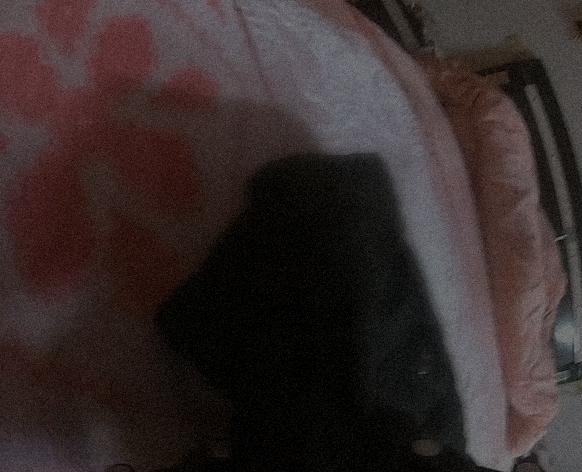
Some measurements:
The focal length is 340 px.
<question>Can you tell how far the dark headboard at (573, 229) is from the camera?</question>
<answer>The depth is 1468 millimeters.</answer>
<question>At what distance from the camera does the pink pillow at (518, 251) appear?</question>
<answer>Depth: 860 millimeters.</answer>
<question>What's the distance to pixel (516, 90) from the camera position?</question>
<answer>Approximately 1477 millimeters.</answer>
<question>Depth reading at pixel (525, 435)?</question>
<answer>Depth: 869 millimeters.</answer>
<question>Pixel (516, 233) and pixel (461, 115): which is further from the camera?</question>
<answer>I think pixel (461, 115).</answer>
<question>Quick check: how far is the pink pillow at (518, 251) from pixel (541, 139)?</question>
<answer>roughly 1087 millimeters</answer>
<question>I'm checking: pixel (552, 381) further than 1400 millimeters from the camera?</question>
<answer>No</answer>
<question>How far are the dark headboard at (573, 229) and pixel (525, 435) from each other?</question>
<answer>Roughly 1240 millimeters.</answer>
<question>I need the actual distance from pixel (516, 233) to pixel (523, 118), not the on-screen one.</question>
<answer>The distance is about 1070 millimeters.</answer>
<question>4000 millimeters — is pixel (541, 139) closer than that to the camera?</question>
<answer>Yes</answer>
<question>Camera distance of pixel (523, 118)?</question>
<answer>1492 millimeters or so.</answer>
